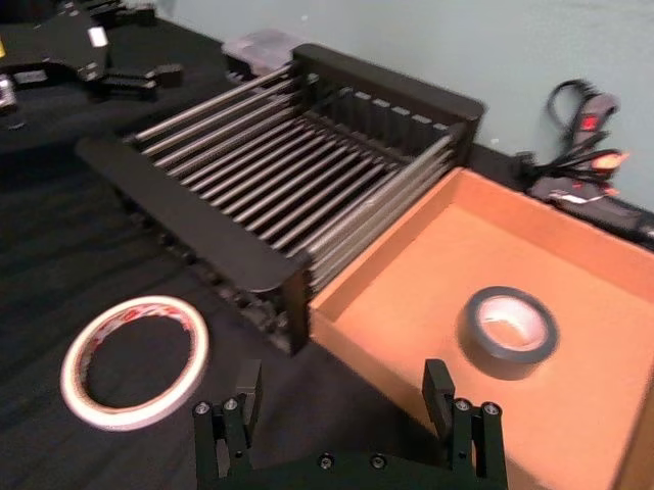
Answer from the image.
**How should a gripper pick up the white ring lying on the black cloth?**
Pinch its rim from above, gently.

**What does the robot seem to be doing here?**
It seems to be picking up rolls of tape and sorting them on the table.

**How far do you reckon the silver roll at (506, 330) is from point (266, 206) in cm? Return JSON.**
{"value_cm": 22.5}

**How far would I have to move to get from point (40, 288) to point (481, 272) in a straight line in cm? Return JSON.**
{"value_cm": 35.6}

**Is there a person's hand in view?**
No, there isn't.

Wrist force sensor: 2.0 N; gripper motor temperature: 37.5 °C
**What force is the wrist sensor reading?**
It reads 2.0 N.

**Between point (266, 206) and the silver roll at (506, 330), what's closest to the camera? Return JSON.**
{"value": "silver roll at (506, 330)"}

